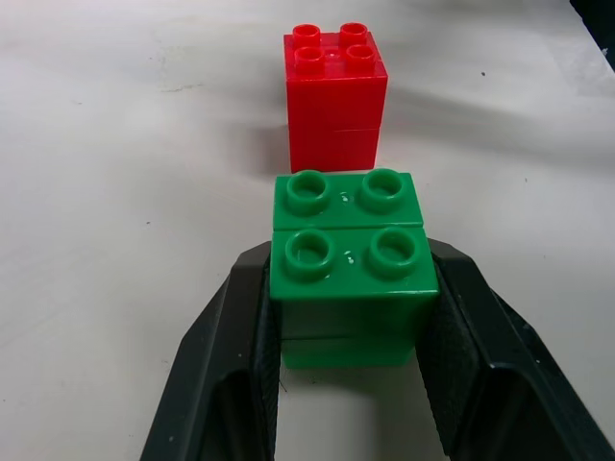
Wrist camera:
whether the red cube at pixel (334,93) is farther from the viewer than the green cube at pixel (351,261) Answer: yes
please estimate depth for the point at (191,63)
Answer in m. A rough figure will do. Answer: 0.18 m
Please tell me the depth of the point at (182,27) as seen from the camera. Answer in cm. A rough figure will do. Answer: 21 cm
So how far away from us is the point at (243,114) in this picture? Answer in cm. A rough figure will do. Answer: 16 cm
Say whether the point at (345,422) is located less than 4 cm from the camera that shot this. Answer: no
